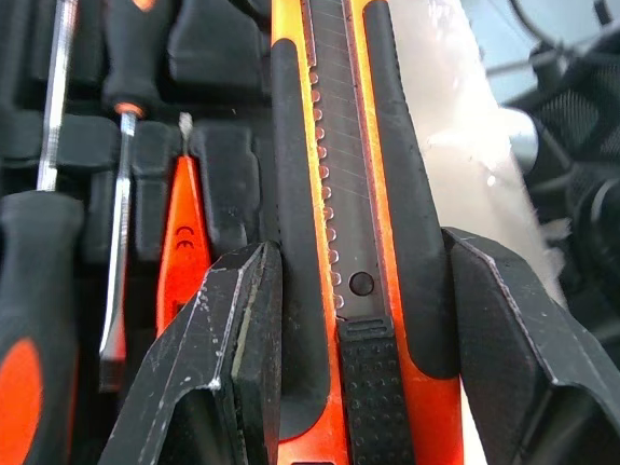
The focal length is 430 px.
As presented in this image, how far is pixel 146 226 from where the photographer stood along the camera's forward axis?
0.136m

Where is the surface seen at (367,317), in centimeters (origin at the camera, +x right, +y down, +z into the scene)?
(1.2, 1.8, 9.2)

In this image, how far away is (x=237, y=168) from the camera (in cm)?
14.6

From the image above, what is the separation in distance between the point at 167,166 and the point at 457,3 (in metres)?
0.197

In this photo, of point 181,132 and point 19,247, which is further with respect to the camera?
point 181,132

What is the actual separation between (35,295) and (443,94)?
0.190 meters

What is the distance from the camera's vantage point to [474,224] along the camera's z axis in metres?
0.187

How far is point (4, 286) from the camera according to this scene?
0.377ft

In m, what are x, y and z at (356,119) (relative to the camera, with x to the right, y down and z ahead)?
(0.012, -0.029, 0.111)

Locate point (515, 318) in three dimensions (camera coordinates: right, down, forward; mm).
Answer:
(30, 13, 63)

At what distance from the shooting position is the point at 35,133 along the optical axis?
0.136 meters

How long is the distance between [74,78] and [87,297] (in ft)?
0.262

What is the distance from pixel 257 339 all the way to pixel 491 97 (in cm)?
20.3

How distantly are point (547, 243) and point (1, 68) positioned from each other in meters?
0.225

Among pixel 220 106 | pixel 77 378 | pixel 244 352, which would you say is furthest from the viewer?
pixel 220 106

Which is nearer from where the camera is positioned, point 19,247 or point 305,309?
point 305,309

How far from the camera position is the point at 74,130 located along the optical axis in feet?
0.455

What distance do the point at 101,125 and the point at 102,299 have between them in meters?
0.057

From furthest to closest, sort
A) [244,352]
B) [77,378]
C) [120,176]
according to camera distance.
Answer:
[120,176] → [77,378] → [244,352]

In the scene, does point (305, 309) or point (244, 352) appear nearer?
point (244, 352)

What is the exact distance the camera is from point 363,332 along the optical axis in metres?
0.091

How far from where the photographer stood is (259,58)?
0.554 feet

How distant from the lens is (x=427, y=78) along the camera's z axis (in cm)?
21.2
